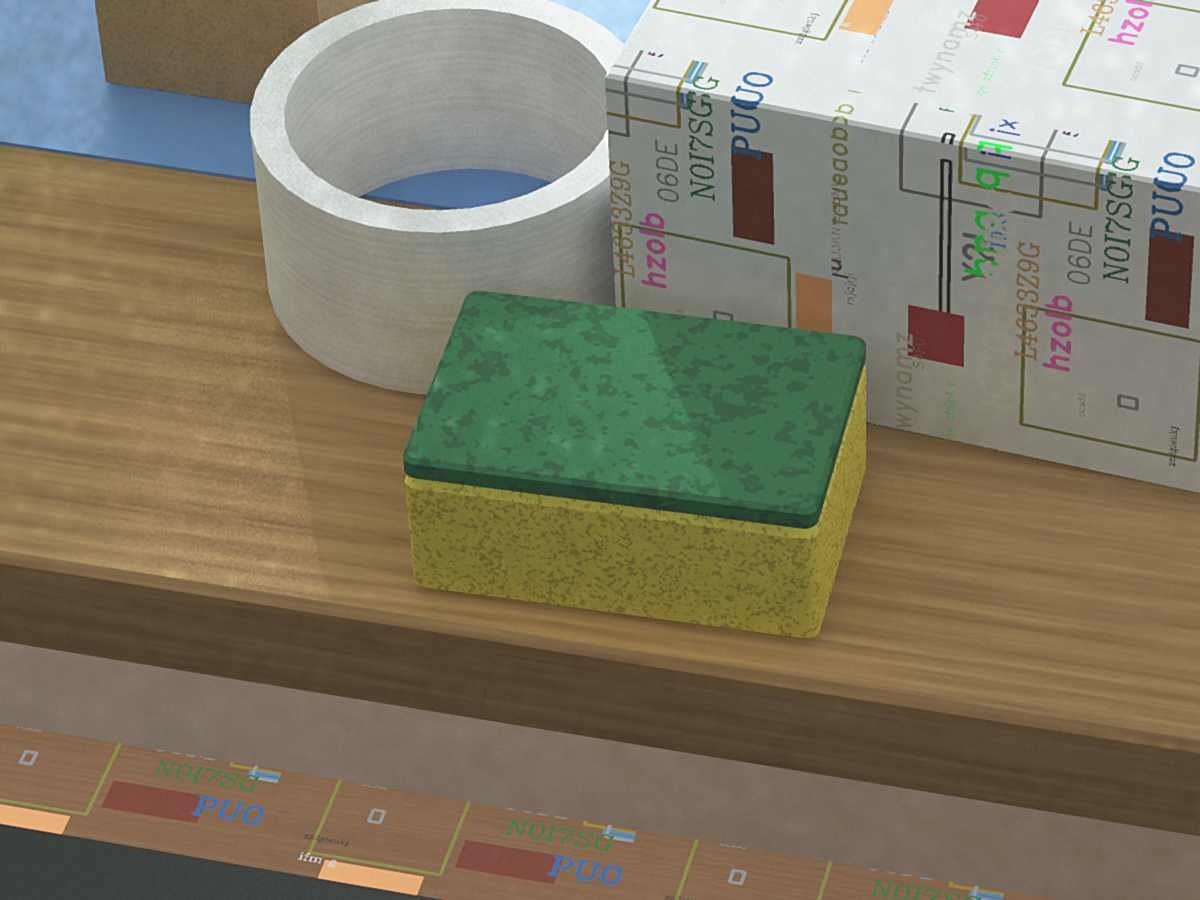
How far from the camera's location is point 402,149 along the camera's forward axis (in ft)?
3.63

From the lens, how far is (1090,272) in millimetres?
987

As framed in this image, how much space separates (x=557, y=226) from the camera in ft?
3.38

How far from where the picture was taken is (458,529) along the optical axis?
0.99m

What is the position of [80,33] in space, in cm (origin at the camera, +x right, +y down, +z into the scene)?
(-13.1, -10.5, 116.3)

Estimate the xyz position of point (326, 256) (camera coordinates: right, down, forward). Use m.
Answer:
(-0.062, -0.044, 1.038)

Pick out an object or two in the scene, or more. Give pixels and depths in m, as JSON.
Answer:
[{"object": "sponge", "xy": [638, 463], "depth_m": 0.976}]

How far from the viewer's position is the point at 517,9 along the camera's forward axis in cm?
108.2

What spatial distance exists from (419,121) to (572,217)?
0.283 feet

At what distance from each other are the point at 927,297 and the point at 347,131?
16.3 cm

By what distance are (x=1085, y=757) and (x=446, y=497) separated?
0.15 meters

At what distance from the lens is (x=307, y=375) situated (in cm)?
106.2

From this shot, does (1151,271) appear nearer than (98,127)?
Yes

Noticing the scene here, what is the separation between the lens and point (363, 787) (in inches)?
89.06

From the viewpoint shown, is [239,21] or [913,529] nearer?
[913,529]

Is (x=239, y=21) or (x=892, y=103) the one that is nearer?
(x=892, y=103)

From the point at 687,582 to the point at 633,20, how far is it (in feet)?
0.72

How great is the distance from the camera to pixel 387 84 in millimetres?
1094
